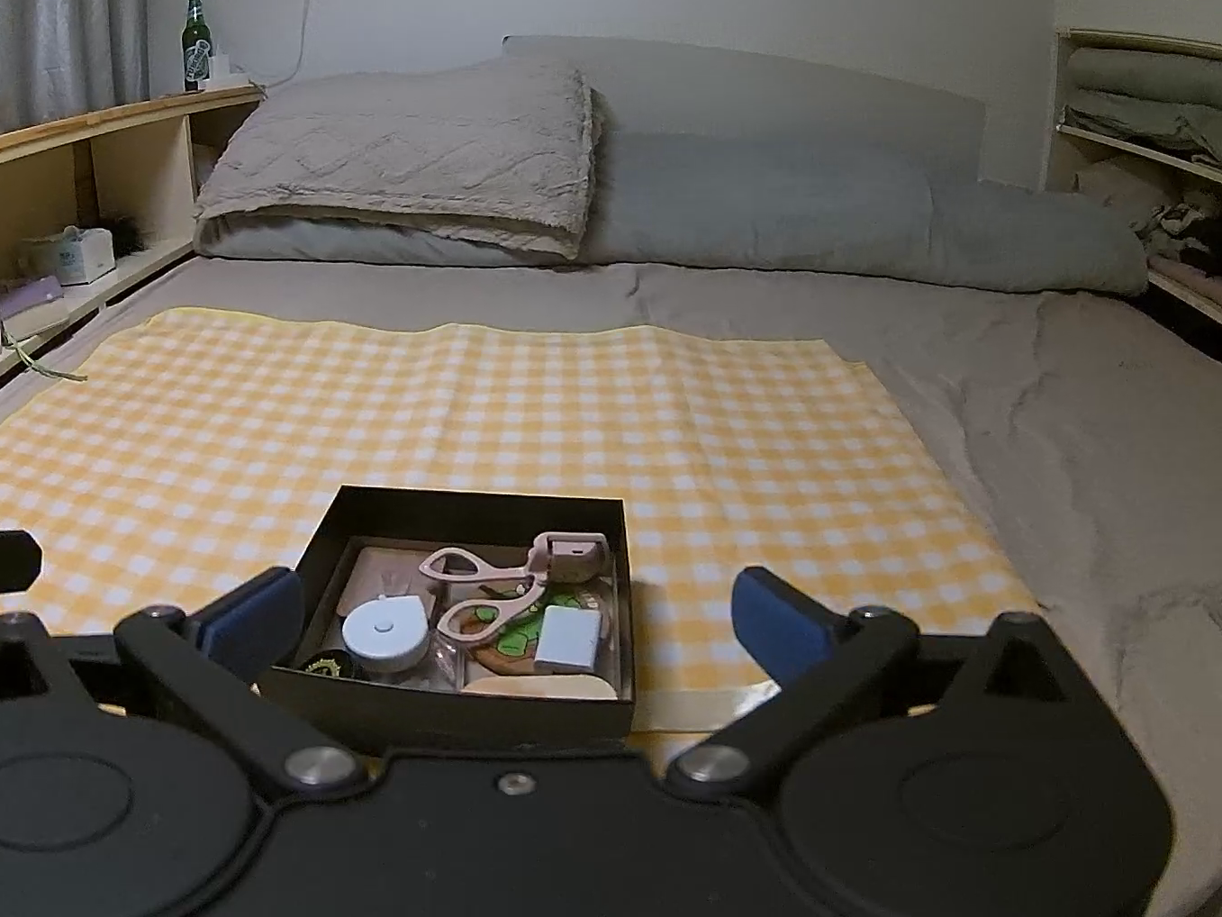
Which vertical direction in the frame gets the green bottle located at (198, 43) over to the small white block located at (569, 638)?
down
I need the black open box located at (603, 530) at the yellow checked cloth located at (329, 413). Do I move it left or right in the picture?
left
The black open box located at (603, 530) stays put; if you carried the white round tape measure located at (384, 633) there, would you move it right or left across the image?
right
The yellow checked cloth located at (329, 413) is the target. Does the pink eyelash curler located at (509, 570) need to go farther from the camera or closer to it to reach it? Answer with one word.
farther
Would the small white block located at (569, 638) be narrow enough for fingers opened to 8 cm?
yes
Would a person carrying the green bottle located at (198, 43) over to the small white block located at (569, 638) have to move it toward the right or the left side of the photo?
right
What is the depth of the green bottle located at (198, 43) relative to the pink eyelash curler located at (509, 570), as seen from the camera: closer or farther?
farther
